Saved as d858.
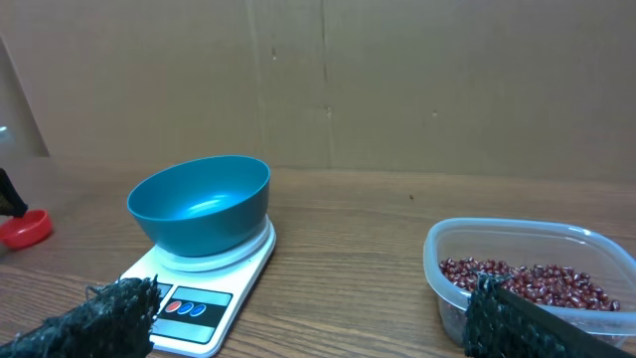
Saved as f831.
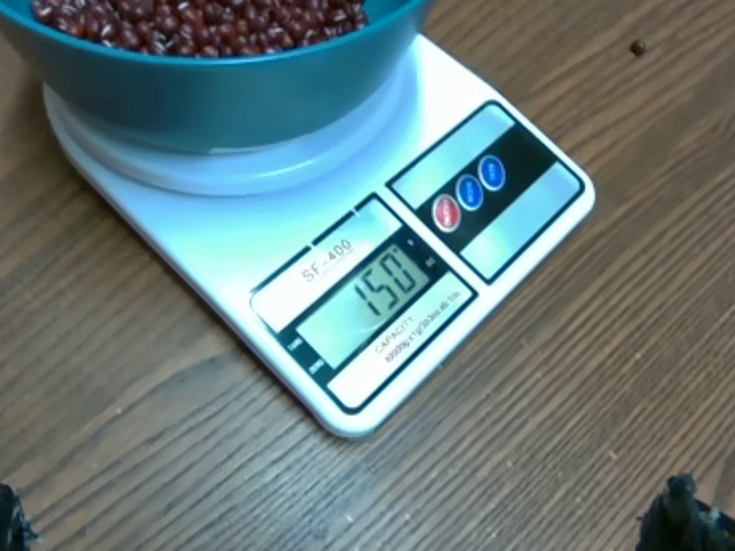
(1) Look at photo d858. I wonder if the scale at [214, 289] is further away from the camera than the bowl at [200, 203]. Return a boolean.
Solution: False
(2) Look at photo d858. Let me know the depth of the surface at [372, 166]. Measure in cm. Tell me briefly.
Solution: The depth of the surface at [372, 166] is 62.9 centimeters.
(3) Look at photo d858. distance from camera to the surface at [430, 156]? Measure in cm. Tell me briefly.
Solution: The surface at [430, 156] sits 58.8 centimeters from the camera.
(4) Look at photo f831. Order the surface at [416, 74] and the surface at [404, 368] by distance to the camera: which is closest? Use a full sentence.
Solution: Of the surface at [404, 368] and the surface at [416, 74], the one nearer the lens is the surface at [404, 368].
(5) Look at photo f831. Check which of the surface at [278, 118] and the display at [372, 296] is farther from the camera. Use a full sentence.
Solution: Of the two, the surface at [278, 118] and the display at [372, 296], the farther is the display at [372, 296].
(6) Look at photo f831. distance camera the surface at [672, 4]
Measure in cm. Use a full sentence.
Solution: The surface at [672, 4] lies at roughly 35.6 centimeters from the camera.
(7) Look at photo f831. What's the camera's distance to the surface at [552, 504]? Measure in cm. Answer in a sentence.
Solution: The distance between the camera and the surface at [552, 504] comes out to 22.4 centimeters.
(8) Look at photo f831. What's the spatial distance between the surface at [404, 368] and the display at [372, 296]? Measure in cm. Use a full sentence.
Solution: As the crow flies, the surface at [404, 368] to the display at [372, 296] is 2.8 centimeters.
